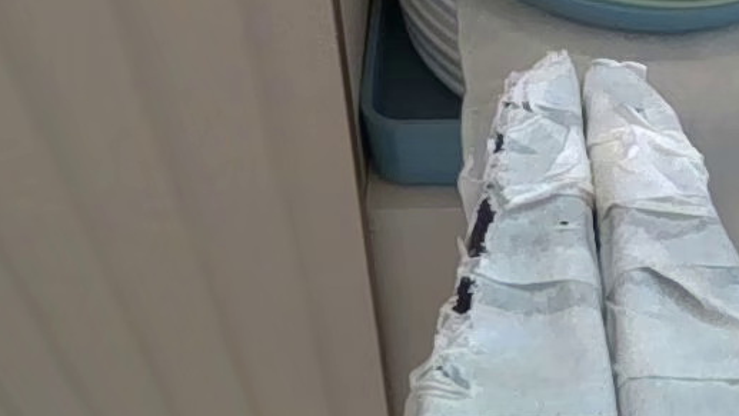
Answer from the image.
- Is the separation between the point at x=212, y=270 and the camera under 40 in? Reply YES or NO.
- YES
- I'm wondering how far the point at x=105, y=250 is from the point at x=22, y=52.
- approx. 4.4 in
- please estimate depth for the point at x=25, y=89
- approx. 14.2 in
- Which lies at a shorter distance from the camera: the point at x=22, y=52 or the point at x=315, y=289?
- the point at x=22, y=52
- Is the point at x=183, y=96 nearer than 18 in to the camera or not? Reply YES or NO.
- YES
- I'd like the distance from the camera to the point at x=442, y=65.
- approx. 16.5 in
